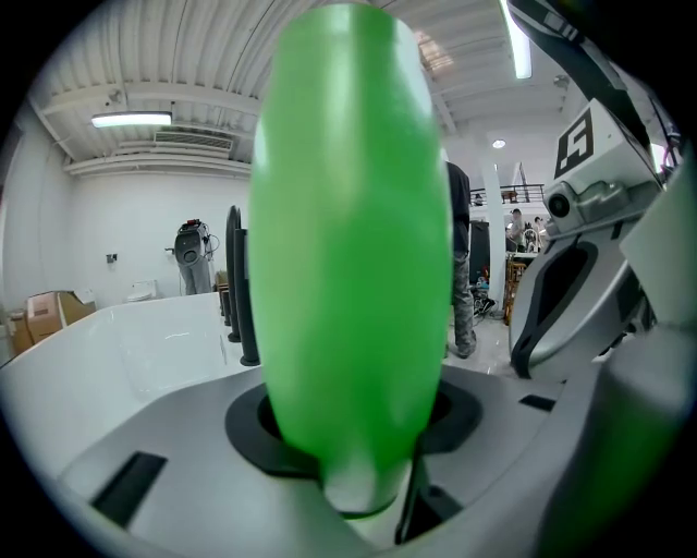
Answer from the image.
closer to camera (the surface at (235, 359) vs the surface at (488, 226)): the surface at (235, 359)
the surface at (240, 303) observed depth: 20.1cm
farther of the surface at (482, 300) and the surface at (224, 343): the surface at (482, 300)
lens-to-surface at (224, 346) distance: 26.8cm
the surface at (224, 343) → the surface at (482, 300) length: 230.9cm
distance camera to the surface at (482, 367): 84.4cm
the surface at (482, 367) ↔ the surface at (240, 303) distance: 135.8cm
